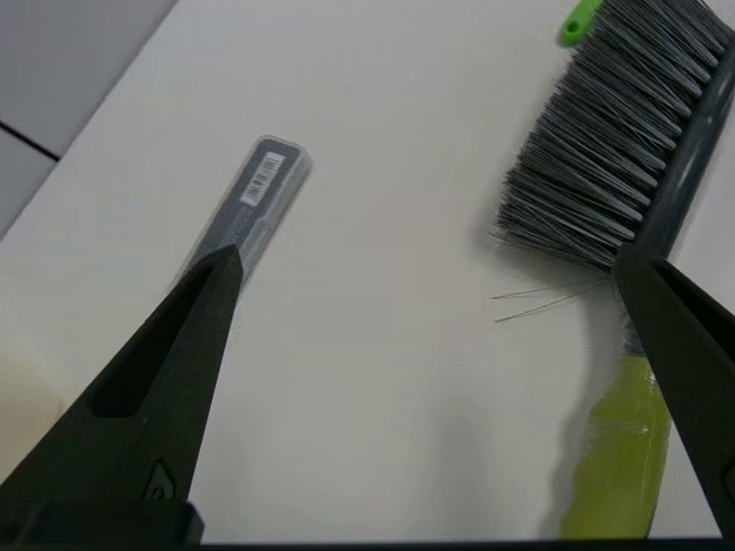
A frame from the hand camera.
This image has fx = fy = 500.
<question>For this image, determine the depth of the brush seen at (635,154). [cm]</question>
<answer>21</answer>
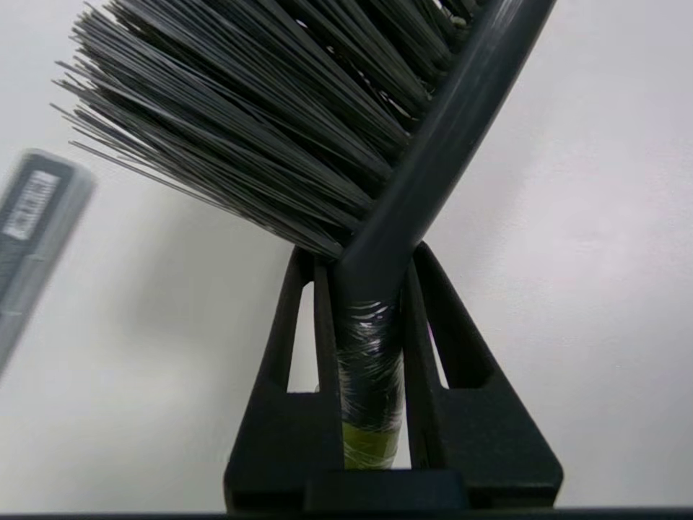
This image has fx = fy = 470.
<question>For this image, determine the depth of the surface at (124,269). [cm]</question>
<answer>23</answer>
